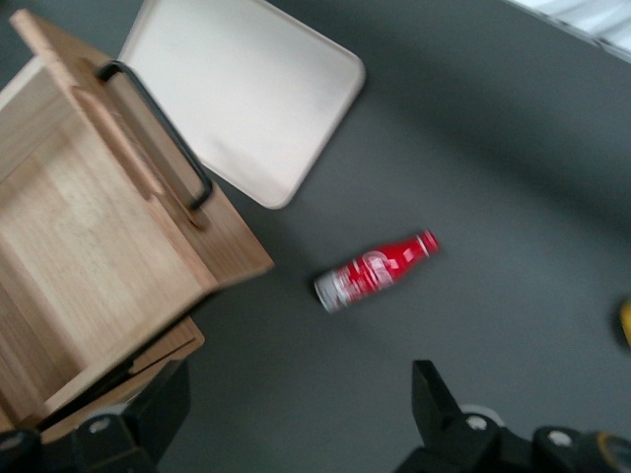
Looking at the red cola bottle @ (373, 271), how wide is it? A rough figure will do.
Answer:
About 0.06 meters.
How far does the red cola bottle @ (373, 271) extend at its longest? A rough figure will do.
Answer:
About 0.19 meters.
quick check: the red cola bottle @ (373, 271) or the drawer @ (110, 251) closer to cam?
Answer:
The drawer.
